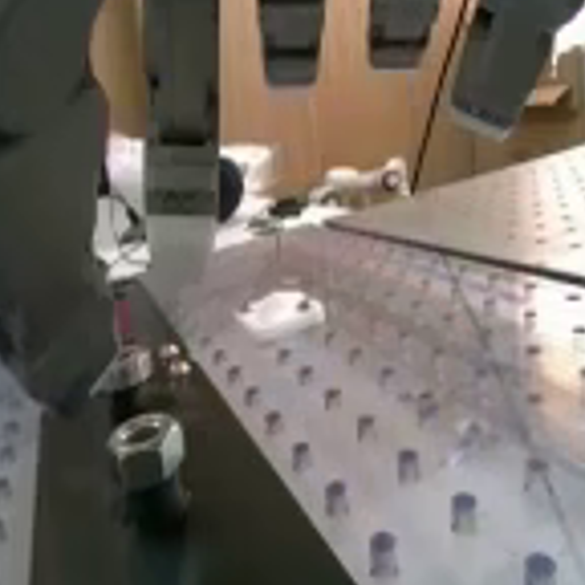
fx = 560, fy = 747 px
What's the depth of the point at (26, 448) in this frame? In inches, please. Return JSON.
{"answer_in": 8.7}
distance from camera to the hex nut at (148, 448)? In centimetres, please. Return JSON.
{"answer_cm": 14.5}
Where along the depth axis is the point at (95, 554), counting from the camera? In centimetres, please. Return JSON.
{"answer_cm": 14.0}
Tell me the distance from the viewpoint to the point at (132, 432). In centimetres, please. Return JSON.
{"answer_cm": 15.5}
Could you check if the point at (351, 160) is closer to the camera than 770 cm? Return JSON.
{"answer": true}
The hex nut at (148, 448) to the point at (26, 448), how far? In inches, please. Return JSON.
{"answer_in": 4.2}
